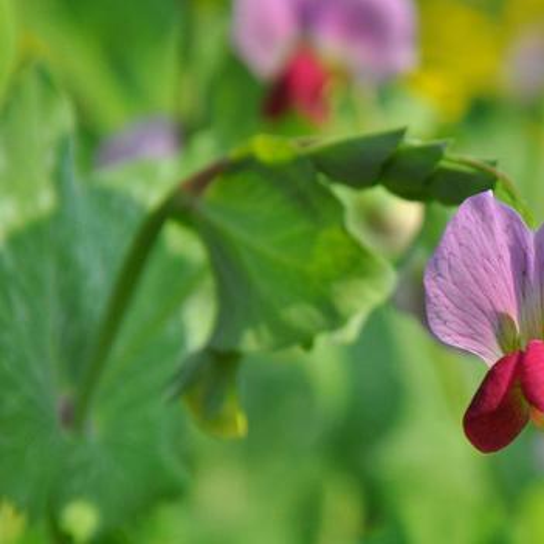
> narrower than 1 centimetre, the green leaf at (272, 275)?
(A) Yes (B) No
(B)
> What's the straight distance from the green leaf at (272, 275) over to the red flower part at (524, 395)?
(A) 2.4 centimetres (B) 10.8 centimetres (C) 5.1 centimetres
(C)
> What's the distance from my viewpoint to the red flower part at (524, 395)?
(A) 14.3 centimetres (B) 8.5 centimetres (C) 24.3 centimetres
(C)
